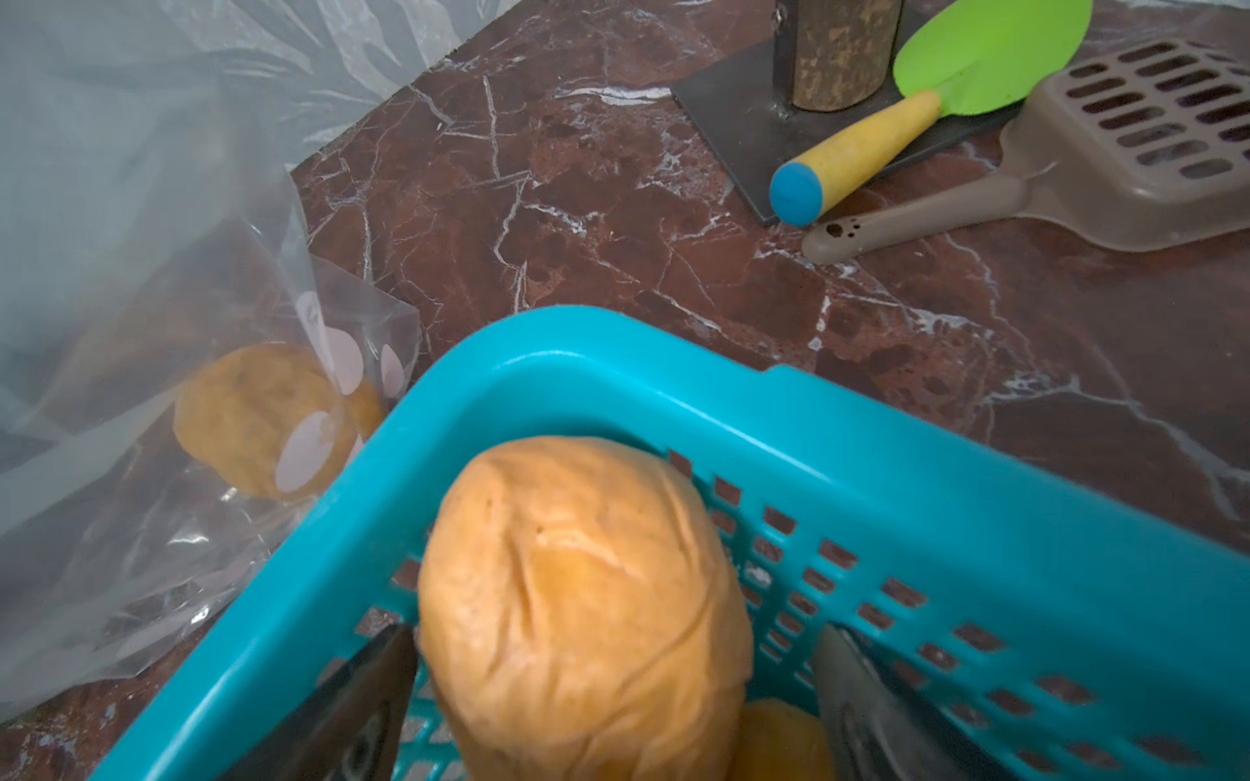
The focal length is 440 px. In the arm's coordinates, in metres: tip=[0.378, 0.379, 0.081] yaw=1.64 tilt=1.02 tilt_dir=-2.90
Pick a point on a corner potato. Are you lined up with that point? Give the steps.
Corner potato: pixel (581, 575)
Where the gripper would land if lowered straight down: (613, 643)
Gap right in the picture ≈ 0.003 m
Gap up in the picture ≈ 0.007 m
Picture right, in the arm's axes = (cos(yaw), sin(yaw)) = (cos(1.64), sin(1.64)) = (-0.069, 0.998)
Picture up, in the arm's axes = (-sin(yaw), cos(yaw)) = (-0.998, -0.069)
Move = gap right · picture right + gap up · picture up = 0.003 · (-0.069, 0.998) + 0.007 · (-0.998, -0.069) = (-0.007, 0.003) m
Goal = tip + move = (0.378, 0.379) + (-0.007, 0.003) = (0.371, 0.382) m
Length of the move = √((-0.007)² + 0.003²) = 0.008 m
Lined up (within 0.02 m)? 0.008 < 0.02, so yes
